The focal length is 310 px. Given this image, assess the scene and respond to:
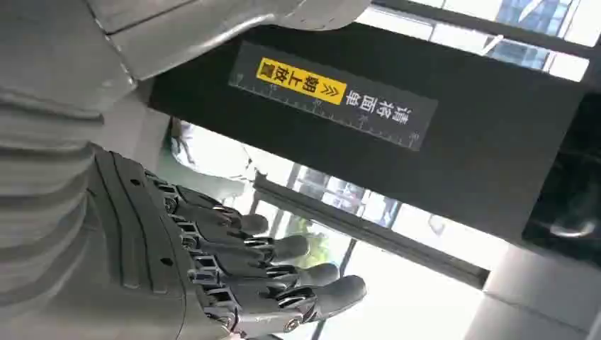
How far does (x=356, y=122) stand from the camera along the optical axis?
0.938 feet

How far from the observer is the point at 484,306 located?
2706mm

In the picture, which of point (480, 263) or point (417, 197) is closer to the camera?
point (417, 197)

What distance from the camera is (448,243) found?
2.864m

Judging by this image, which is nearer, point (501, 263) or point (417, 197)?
point (417, 197)

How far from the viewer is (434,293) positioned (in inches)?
112.40

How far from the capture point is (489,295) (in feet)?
8.868

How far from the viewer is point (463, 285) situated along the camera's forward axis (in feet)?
9.180

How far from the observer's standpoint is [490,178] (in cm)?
26.2

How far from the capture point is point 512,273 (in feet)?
8.735

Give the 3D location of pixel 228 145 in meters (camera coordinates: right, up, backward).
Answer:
(-0.117, 0.043, -0.489)

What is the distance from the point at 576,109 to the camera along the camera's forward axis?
24.5cm

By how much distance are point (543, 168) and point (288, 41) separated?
253mm

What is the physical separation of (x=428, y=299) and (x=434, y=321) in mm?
213

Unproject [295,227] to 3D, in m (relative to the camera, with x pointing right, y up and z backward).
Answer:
(-0.068, -0.563, -3.143)

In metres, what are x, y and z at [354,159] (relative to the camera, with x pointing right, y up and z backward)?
(0.049, 0.012, -0.288)

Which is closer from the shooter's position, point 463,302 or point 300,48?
point 300,48

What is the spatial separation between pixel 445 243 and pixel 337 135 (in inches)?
117.36

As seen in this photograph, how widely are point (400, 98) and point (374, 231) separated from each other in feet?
9.418

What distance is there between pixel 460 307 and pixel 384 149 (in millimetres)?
3132

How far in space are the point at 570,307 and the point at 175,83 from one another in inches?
138.13
